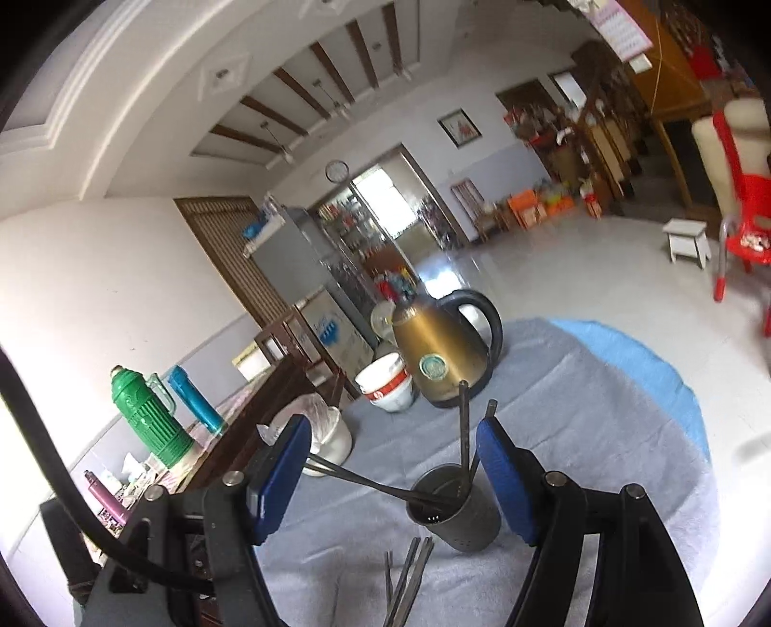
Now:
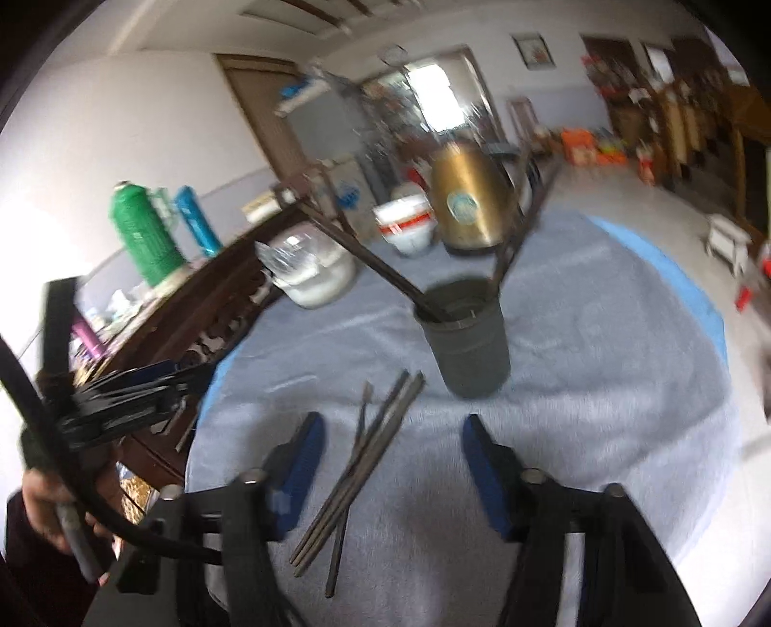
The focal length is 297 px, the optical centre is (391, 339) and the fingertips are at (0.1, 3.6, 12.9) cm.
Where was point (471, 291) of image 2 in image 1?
[452, 474]
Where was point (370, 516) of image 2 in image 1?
out of view
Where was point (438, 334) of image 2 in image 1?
[431, 525]
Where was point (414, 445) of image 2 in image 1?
[434, 596]
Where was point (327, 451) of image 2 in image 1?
[366, 612]
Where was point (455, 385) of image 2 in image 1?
[456, 547]
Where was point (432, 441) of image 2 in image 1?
[447, 591]
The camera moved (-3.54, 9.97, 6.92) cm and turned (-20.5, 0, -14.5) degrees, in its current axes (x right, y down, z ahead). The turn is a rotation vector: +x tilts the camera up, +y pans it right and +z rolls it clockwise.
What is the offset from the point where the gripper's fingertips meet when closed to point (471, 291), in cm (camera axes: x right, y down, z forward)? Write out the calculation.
In image 1: (452, 474)
Lens distortion: too large to triangulate
Depth: about 28.0 cm
Right of the camera: about 7.8 cm
Down from the camera: about -4.7 cm
Offset = (right, down, depth) - fingertips = (7.8, -4.7, 28.0) - (0.1, 3.6, 12.9) = (7.7, -8.3, 15.1) cm
If I closed now, would that point be between the fingertips? no
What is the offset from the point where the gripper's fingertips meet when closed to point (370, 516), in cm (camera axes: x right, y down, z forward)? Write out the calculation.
In image 1: out of view, so can't triangulate
Depth: about 23.1 cm
Right of the camera: about -1.8 cm
Down from the camera: about 15.8 cm
Offset = (right, down, depth) - fingertips = (-1.8, 15.8, 23.1) - (0.1, 3.6, 12.9) = (-1.9, 12.2, 10.2) cm
If I closed now, would that point be between the fingertips? no
